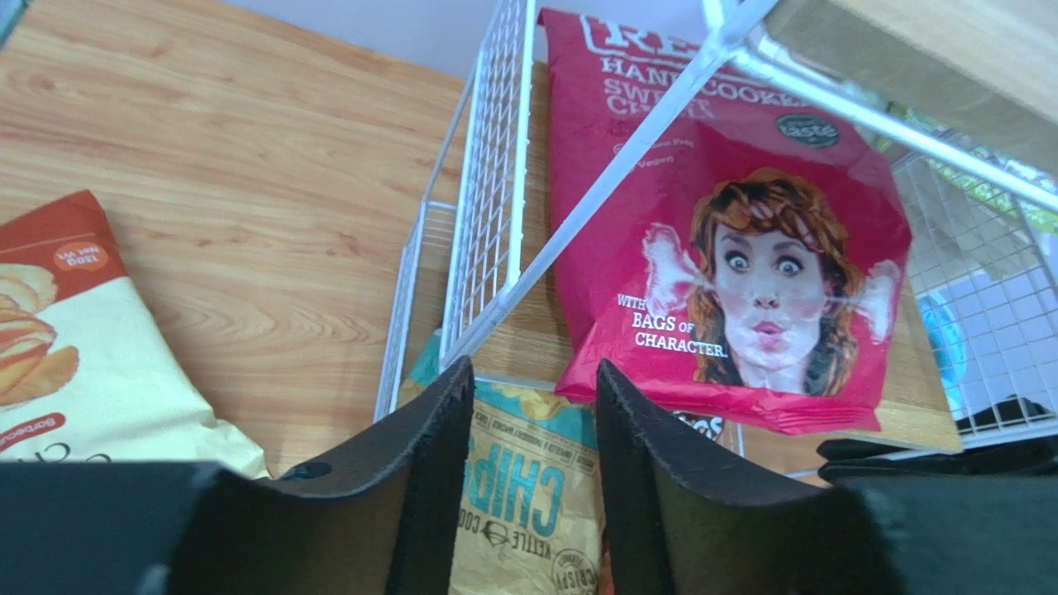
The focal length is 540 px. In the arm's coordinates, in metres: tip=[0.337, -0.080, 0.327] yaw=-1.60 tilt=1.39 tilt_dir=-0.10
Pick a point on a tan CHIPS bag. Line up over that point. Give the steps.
Tan CHIPS bag: pixel (101, 399)
Spot straight below the gripper: (378, 508)
Gap right in the image: about -0.172 m
Gap up in the image: about 0.038 m
Image right, in the arm's axes = (cos(yaw), sin(yaw)) = (cos(-1.60), sin(-1.60)) = (-0.029, -1.000)
Image up, in the arm's axes = (-sin(yaw), cos(yaw)) = (1.000, -0.029)
Move = gap right * image right + gap up * image up = -0.172 * (-0.029, -1.000) + 0.038 * (1.000, -0.029) = (0.043, 0.171) m
Goal = tip + move = (0.337, -0.080) + (0.043, 0.171) = (0.380, 0.091) m
Distance to move = sqrt(0.043^2 + 0.171^2) = 0.176 m
Lined up before the move (within 0.02 m)? 0.176 >= 0.02, so no
